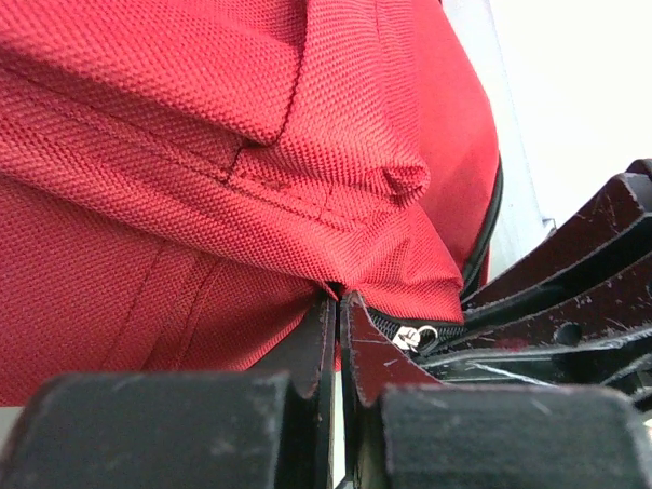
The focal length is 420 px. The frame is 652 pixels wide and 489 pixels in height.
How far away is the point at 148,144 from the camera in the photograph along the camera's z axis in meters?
0.115

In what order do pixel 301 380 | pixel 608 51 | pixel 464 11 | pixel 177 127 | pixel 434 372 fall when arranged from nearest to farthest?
1. pixel 301 380
2. pixel 177 127
3. pixel 434 372
4. pixel 464 11
5. pixel 608 51

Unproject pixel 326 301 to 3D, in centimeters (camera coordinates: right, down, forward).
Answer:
(0.0, 1.8, 12.9)

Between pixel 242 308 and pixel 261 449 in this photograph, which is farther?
pixel 242 308

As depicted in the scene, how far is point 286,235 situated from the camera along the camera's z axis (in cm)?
13.1

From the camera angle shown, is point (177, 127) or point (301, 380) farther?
point (177, 127)

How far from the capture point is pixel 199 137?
0.118m

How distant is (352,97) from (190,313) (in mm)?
89

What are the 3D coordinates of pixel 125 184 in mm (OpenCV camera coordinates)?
(-56, -17, 118)

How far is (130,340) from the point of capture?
14.1 cm

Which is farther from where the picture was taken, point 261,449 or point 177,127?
point 177,127

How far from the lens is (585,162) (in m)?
0.682

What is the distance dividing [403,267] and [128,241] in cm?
9.9

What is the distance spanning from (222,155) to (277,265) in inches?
1.49

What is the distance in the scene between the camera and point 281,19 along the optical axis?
124 millimetres

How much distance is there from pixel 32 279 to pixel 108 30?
73mm

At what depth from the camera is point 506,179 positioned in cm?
56.4

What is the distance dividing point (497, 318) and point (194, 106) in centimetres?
13.9

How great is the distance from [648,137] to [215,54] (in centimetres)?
73.8

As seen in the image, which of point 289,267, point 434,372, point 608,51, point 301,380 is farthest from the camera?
point 608,51

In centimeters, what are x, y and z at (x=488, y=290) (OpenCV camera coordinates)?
(7.0, 2.0, 17.8)

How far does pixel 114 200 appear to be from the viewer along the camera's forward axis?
0.383 feet

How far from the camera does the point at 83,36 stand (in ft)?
0.319
